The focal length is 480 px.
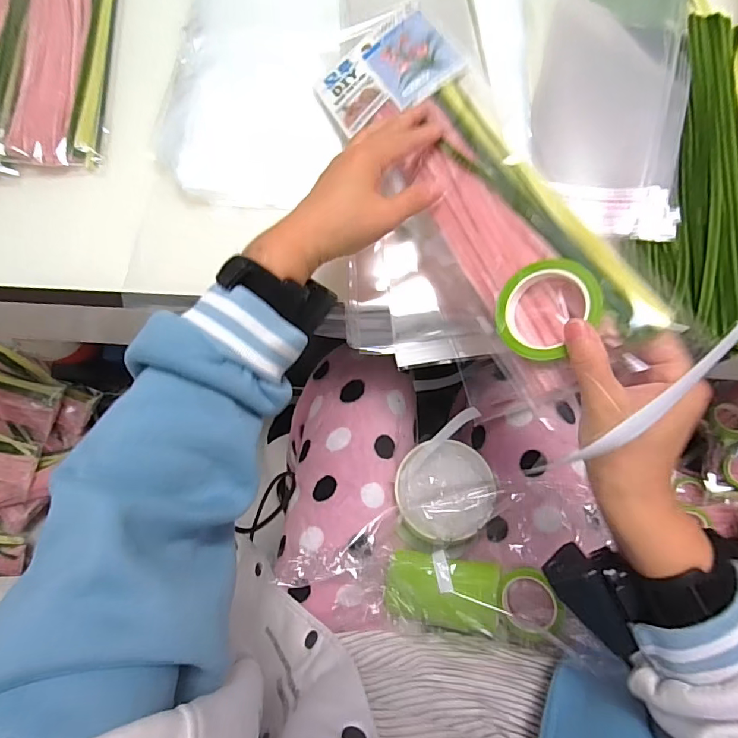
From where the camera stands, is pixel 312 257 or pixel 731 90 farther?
pixel 731 90

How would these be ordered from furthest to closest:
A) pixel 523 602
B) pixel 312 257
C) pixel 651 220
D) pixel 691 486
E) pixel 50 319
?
pixel 50 319
pixel 691 486
pixel 523 602
pixel 651 220
pixel 312 257

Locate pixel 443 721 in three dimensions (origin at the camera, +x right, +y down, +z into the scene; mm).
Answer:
(54, 259, 340)

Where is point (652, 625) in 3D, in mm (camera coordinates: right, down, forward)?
(166, 151, 278)

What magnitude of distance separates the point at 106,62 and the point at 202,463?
1.443ft

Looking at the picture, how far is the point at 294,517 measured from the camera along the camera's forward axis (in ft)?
1.604

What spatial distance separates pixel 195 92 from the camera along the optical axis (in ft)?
1.468

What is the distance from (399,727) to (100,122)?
0.575 meters

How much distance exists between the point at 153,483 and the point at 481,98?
0.355 m

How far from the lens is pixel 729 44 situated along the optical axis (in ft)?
1.449

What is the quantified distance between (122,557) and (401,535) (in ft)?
1.016

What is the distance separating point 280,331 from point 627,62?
0.412 m

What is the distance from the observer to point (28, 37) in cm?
46.8

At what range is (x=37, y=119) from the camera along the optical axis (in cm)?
44.0

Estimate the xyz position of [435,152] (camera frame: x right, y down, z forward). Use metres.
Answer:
(0.050, -0.165, 0.372)

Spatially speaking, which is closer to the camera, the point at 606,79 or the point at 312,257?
the point at 312,257

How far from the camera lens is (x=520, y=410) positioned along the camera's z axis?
48.7 cm

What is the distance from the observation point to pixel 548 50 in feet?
1.528

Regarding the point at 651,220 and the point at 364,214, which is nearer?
the point at 364,214

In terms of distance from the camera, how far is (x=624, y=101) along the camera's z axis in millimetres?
436

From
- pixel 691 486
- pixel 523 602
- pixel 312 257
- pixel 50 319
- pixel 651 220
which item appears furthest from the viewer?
pixel 50 319

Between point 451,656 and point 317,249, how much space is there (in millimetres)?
353

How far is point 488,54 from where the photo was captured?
45.3cm
